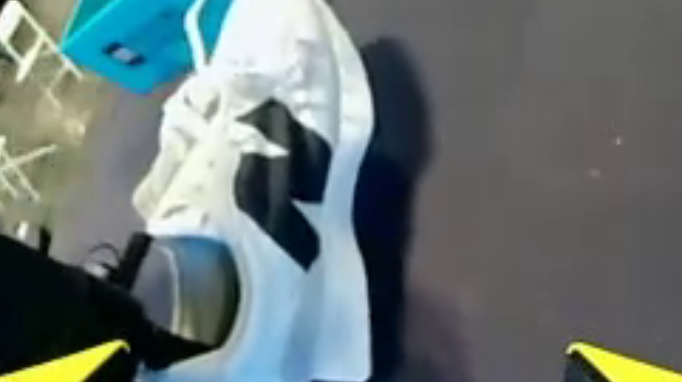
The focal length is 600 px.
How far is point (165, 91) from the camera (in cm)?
77.0
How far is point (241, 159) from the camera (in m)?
0.325
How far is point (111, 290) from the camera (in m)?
0.264
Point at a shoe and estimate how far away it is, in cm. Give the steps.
Pixel: (270, 123)
Edges: (137, 190), (352, 193)
Apparent size = √((352 − 137)² + (193 − 190)²) = 215 px
True size ≈ 12.7 cm
Distance from the camera = focal length × true size ÷ apparent size = 600 × 12.7 ÷ 215 = 35.4 cm
